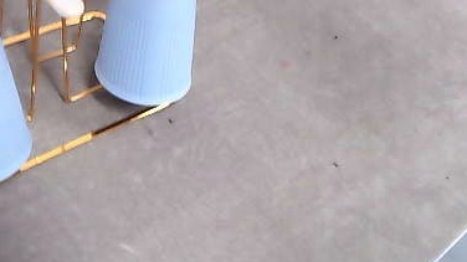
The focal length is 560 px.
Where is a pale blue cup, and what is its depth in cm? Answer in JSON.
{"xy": [143, 65], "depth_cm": 44.8}
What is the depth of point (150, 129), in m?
0.515
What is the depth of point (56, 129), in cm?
48.9
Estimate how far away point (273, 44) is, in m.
0.621
